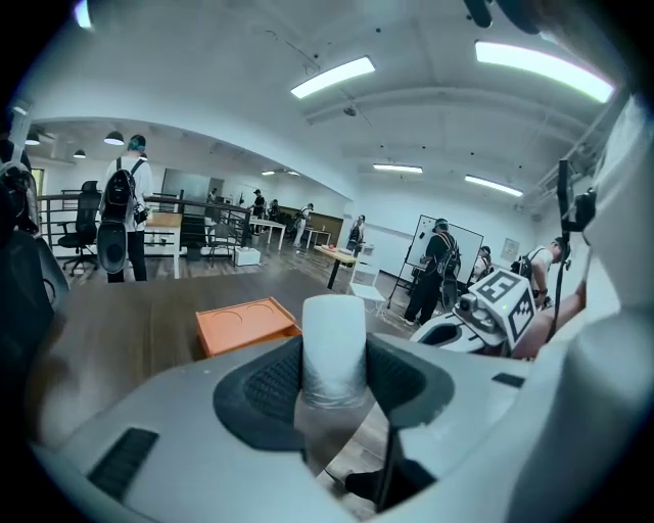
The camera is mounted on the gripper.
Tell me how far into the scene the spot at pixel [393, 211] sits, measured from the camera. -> About 14.7 ft
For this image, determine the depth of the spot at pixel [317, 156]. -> About 11.8 ft
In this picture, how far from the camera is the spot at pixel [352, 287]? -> About 6.6 ft
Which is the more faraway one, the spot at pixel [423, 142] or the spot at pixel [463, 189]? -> The spot at pixel [463, 189]
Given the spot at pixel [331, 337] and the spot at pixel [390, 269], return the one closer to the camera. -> The spot at pixel [331, 337]
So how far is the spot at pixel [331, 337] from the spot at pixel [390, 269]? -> About 16.2 ft
